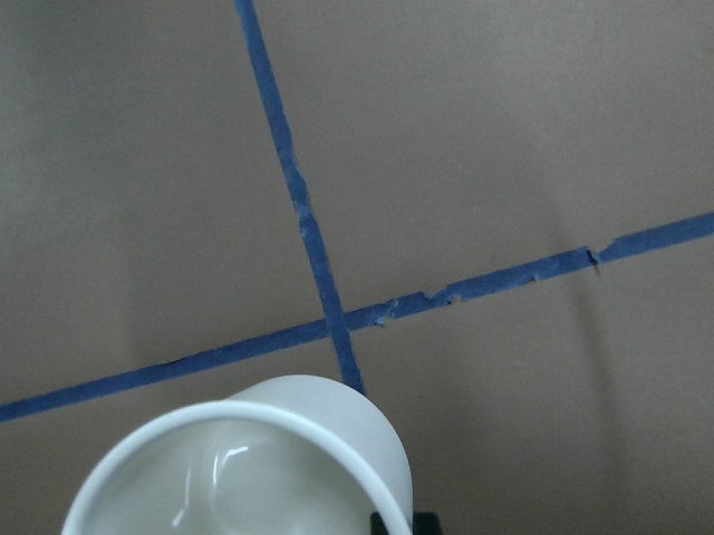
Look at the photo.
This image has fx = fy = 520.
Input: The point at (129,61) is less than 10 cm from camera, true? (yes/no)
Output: No.
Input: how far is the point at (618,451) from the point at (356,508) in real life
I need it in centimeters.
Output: roughly 12.3 cm
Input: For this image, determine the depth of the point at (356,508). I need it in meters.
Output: Estimated at 0.210 m.
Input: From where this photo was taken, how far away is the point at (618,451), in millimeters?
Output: About 234 mm from the camera.
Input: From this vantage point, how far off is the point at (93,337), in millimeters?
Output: About 289 mm from the camera.
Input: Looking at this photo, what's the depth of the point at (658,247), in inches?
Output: I'd estimate 9.1 in.
